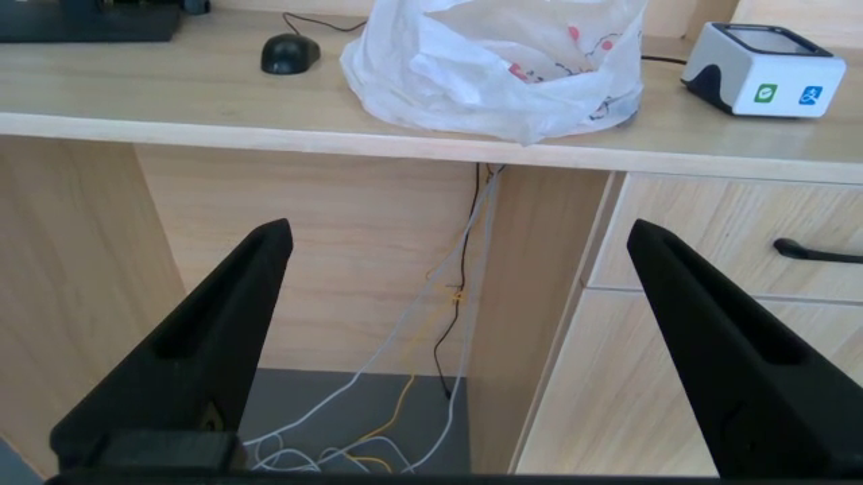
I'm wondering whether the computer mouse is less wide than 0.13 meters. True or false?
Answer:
True.
